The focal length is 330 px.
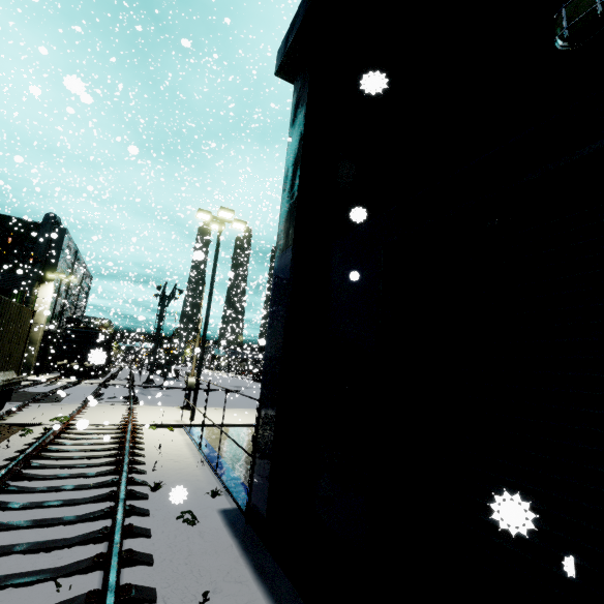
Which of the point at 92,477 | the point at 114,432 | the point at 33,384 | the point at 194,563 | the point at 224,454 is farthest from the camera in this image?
the point at 33,384

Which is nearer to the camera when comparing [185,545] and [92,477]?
[185,545]

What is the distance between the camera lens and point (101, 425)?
41.6 feet

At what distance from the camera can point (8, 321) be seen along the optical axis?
448 inches

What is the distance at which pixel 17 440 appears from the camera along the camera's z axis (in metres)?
10.0

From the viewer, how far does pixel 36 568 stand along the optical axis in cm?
416

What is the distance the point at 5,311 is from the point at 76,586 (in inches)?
411

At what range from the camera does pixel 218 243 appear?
16.6 m

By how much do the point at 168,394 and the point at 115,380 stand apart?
40.5 ft

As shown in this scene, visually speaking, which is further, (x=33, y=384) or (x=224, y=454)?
(x=33, y=384)

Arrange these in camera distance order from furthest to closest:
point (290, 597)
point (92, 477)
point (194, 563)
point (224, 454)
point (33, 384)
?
point (33, 384), point (224, 454), point (92, 477), point (194, 563), point (290, 597)

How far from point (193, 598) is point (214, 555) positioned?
3.27 feet

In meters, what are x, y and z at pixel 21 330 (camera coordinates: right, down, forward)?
(-10.64, 1.05, 12.80)

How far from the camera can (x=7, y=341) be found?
11.7 m

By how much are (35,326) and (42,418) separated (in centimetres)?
2508

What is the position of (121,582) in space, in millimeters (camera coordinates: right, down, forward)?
(-2122, 3298, 3962)

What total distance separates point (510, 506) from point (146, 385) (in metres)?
35.2

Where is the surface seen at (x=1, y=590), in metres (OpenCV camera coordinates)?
(-3.32, 3.18, 3.75)

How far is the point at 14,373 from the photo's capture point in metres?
12.6

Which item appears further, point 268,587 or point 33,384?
point 33,384

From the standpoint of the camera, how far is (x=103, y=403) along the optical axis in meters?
18.5

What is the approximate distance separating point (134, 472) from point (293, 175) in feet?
24.7

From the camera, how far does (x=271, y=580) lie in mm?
4396
